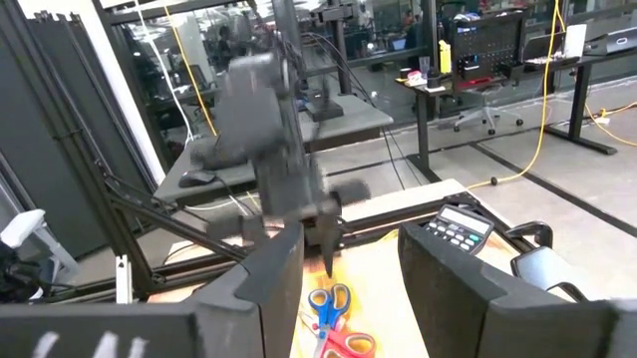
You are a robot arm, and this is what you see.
Is the spot at pixel 613,112 nearer the camera than the spot at pixel 597,179, or is it the reverse? -> The closer one is the spot at pixel 597,179.
How far is the spot at pixel 613,112 located from the spot at pixel 109,71? -> ~16.1 feet
Depth estimate for the spot at pixel 619,52, please. -> Approximately 7.1 feet.
Has the spot at pixel 280,298 got more than 0.1 feet of space between it and the camera? -> Yes
